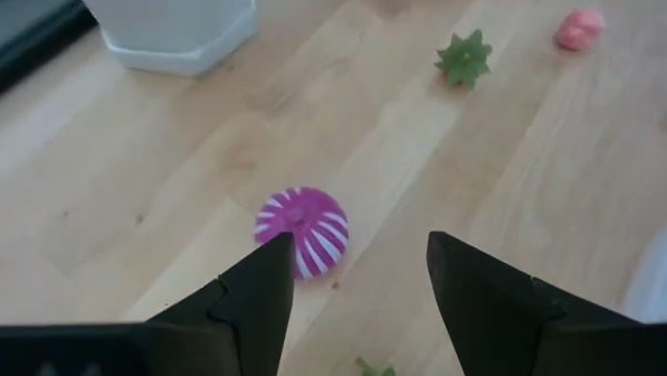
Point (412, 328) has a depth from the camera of 21.2 cm.
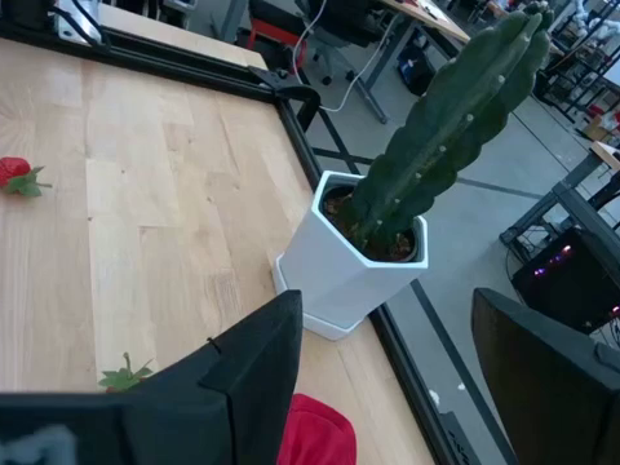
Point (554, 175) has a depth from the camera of 437.1 cm.
